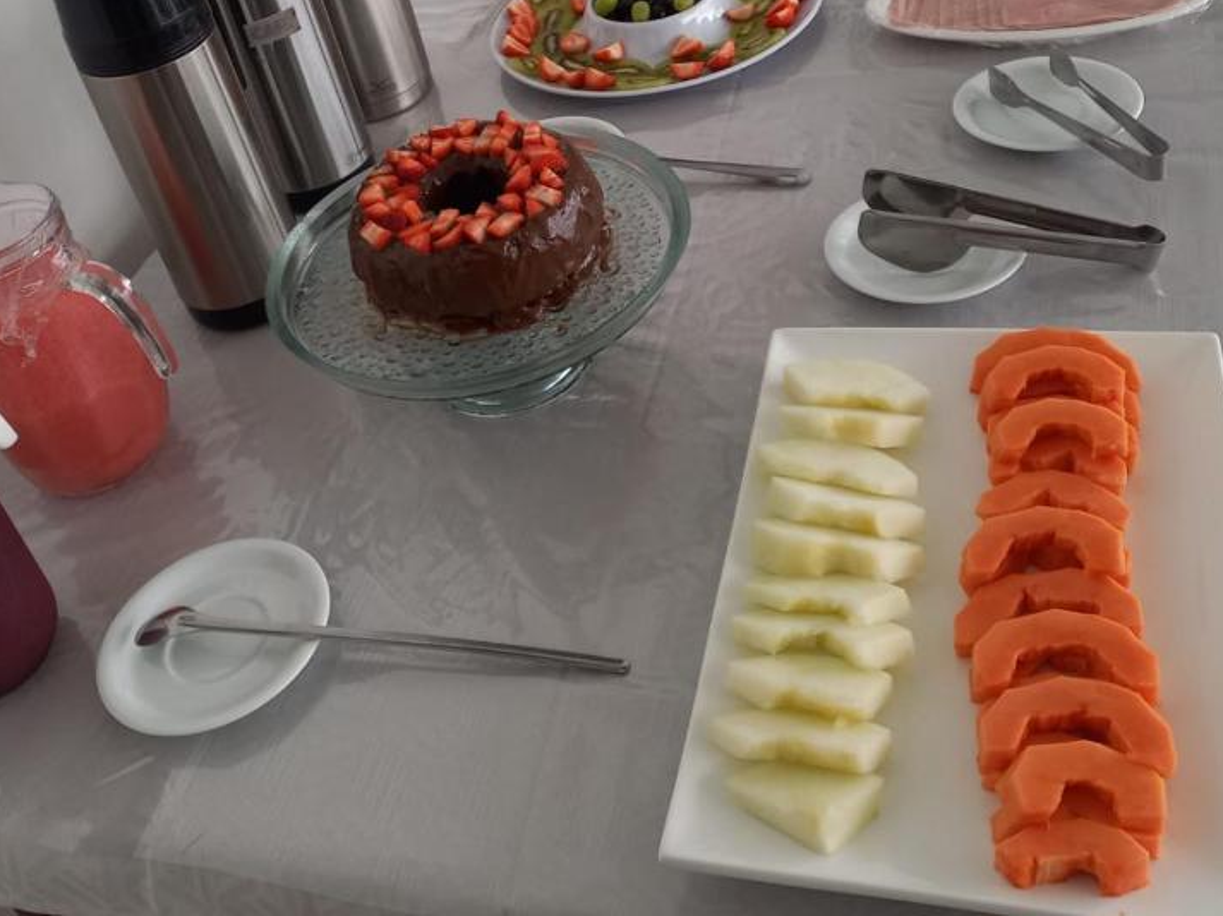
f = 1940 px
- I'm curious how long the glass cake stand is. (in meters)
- Probably 0.32 meters.
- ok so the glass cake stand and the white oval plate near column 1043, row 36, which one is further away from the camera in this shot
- The white oval plate.
